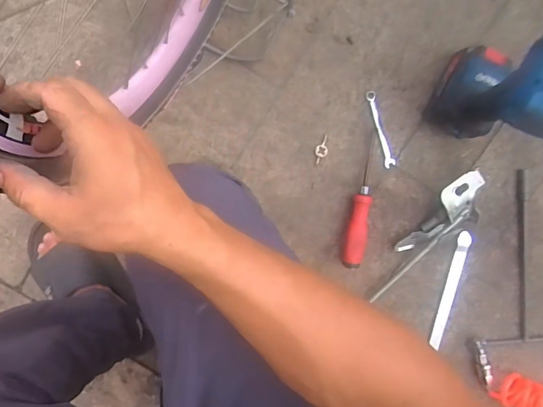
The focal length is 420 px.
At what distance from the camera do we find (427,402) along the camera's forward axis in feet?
0.84

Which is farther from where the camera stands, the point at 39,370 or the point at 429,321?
the point at 429,321

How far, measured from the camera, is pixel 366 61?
0.59 metres

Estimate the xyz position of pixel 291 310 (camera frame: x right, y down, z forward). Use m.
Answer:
(0.013, 0.068, 0.266)

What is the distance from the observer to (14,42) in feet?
1.97

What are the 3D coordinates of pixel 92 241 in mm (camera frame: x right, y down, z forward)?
(-106, 23, 248)

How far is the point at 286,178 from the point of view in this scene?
2.054 feet

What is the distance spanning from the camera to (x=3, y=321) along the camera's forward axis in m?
0.44

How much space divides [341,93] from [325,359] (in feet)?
1.42

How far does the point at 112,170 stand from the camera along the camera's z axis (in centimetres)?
24.1

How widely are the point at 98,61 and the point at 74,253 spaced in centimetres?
28.2

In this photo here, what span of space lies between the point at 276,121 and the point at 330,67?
108mm

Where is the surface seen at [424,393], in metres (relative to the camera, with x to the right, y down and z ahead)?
(0.094, 0.118, 0.258)

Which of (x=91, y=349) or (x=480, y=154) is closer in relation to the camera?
(x=91, y=349)

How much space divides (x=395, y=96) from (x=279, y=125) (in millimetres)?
172

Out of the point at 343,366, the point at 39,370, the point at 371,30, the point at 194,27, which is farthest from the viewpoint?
the point at 371,30

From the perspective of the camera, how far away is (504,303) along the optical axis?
64.4 cm

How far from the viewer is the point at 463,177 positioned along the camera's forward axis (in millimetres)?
584

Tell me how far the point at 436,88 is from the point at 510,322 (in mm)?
375

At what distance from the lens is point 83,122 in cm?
23.8

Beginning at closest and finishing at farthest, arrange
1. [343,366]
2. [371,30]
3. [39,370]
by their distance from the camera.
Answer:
[343,366] < [39,370] < [371,30]

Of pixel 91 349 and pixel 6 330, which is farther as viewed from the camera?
pixel 91 349
